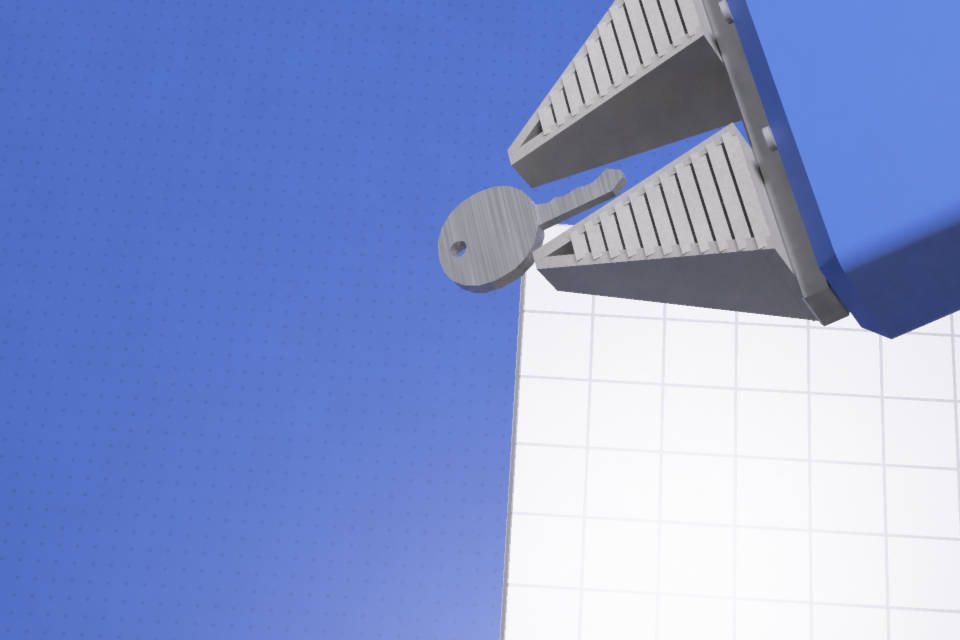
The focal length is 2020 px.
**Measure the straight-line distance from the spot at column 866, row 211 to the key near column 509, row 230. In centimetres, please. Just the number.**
8.6

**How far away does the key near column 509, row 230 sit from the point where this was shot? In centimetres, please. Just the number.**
42.1

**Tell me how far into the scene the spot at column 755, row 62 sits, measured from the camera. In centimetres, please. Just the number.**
39.4

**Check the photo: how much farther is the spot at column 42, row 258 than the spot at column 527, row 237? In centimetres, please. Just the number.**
113.5

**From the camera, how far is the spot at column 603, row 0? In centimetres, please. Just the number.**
165.9

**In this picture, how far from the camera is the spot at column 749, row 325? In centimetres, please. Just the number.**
76.2

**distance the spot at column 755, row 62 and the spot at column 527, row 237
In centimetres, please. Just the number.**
6.0

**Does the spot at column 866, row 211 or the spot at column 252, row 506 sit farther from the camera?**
spot at column 252, row 506

